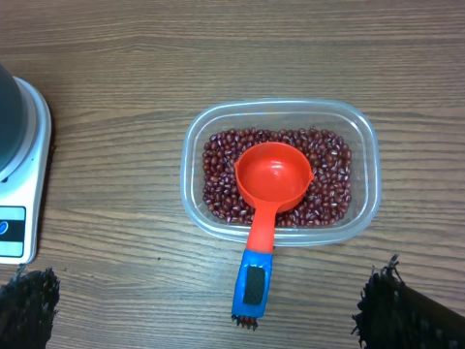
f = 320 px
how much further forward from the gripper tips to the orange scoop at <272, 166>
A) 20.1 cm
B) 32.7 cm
A)
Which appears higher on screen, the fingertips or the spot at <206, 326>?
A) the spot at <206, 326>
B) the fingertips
B)
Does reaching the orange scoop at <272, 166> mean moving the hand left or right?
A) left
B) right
B)
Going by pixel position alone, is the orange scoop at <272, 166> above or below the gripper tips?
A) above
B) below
A)
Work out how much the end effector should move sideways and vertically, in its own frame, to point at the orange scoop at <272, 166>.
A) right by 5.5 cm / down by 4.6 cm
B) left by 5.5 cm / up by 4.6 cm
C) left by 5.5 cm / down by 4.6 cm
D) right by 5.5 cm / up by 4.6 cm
A)
